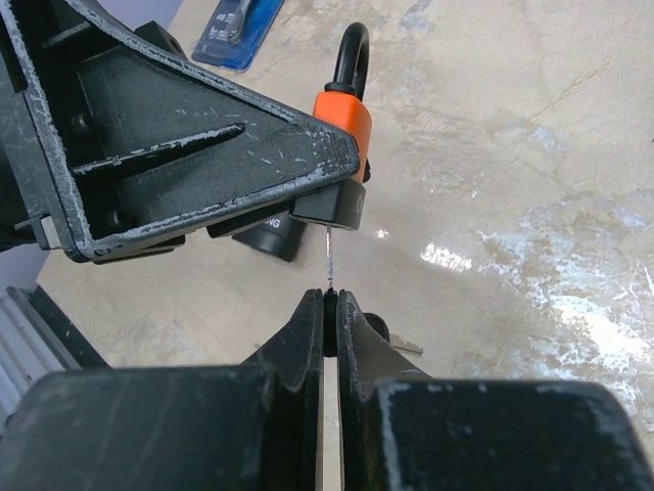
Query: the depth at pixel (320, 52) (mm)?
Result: Somewhere near 382 millimetres.
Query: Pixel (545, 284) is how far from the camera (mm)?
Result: 246 millimetres or so.
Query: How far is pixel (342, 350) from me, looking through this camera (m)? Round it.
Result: It's about 0.09 metres away.
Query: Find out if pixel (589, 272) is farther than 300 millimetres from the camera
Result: no
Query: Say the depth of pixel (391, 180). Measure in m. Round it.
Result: Somewhere near 0.31 metres.
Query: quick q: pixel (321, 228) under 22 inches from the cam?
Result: yes
